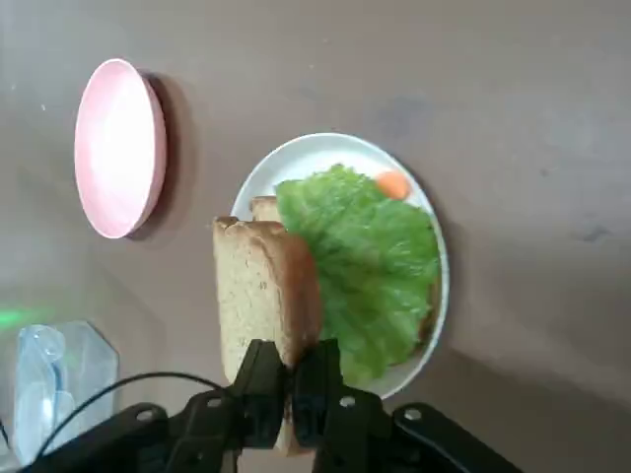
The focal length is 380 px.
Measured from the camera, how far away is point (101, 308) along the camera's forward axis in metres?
0.53

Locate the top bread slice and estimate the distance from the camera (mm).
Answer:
(260, 306), 147 mm

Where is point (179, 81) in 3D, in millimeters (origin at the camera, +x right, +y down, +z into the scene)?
(-140, -161, 383)

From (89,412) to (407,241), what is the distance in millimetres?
497

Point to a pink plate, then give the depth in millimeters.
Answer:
[115, 148], 463 millimeters

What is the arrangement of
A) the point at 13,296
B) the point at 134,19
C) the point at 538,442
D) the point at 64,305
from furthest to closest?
1. the point at 13,296
2. the point at 64,305
3. the point at 134,19
4. the point at 538,442

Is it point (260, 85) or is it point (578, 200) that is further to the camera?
point (260, 85)

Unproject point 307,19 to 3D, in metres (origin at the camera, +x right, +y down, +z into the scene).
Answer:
(-0.008, -0.164, 0.280)

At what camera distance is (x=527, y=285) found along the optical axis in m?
0.20

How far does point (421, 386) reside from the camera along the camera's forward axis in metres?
0.24

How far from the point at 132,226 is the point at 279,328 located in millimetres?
329

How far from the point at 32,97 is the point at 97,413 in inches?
21.56

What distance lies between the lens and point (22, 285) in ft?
2.50

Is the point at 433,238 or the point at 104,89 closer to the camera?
the point at 433,238

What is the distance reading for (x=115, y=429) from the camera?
0.09 meters

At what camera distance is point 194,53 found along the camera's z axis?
36.6cm

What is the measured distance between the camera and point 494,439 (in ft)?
0.70

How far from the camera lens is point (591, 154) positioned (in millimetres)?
179

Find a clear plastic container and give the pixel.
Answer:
(45, 379)

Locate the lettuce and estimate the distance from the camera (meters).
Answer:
[370, 260], 0.207 meters

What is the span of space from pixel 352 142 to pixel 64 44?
55.8 cm
